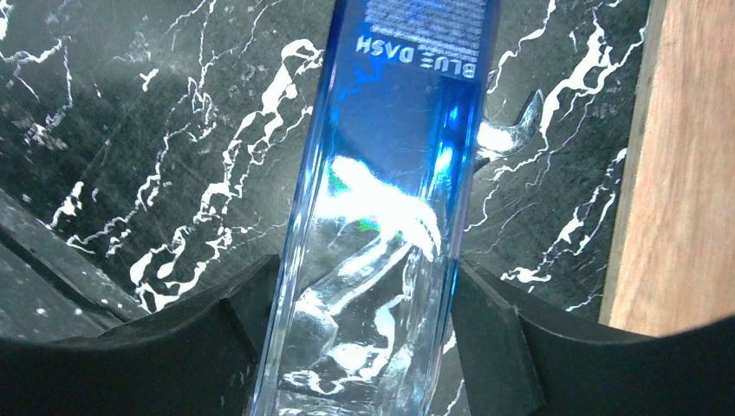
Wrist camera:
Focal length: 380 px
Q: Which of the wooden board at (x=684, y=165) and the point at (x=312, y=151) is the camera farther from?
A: the wooden board at (x=684, y=165)
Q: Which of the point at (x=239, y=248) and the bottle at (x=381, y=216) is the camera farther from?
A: the point at (x=239, y=248)
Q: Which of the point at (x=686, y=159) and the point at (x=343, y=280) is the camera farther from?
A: the point at (x=686, y=159)
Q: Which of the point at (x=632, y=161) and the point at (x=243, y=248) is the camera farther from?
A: the point at (x=243, y=248)
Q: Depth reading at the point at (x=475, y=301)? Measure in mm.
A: 107 mm
